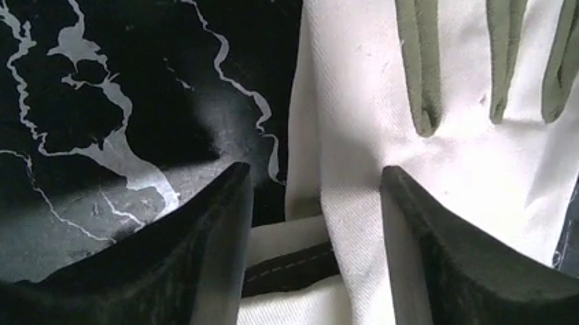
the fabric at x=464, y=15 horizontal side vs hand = Right
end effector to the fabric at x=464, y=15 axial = 0.041 m
